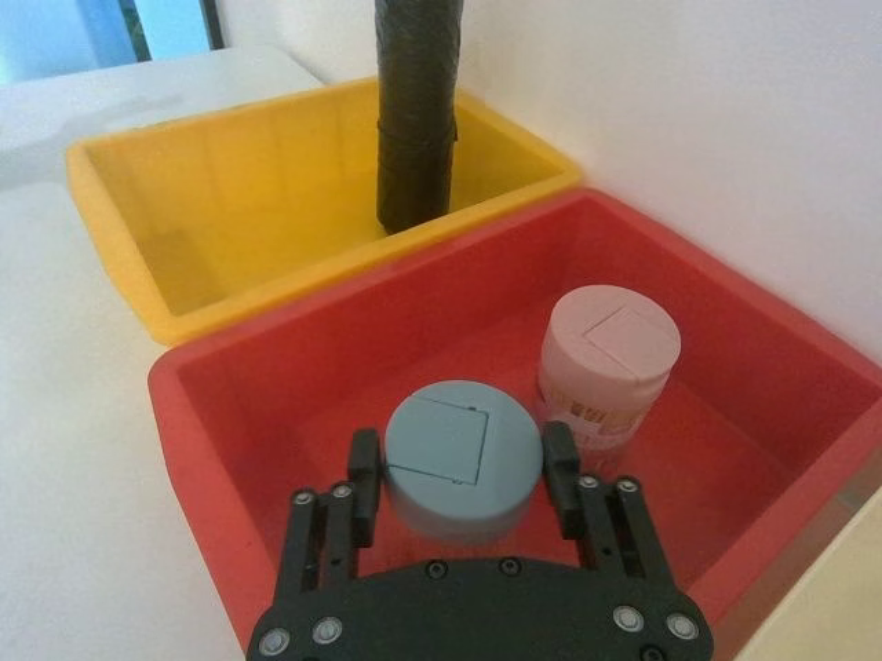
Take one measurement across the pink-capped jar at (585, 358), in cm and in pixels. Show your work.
Physical size ≈ 4.8 cm
Opposite edges: (544, 338), (660, 396)
Size in the image = √((660 - 544)² + (396 - 338)²) = 130 px
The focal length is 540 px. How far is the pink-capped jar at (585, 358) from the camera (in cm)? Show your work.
Depth = focal length × physical size / size in the image = 540 × 4.8 / 130 = 19.9 cm
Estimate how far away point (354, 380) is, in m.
0.263
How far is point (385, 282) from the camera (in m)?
0.237
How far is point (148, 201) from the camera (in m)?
0.328
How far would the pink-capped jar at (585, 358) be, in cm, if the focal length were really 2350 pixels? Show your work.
Depth = focal length × physical size / size in the image = 2350 × 4.8 / 130 = 86.8 cm
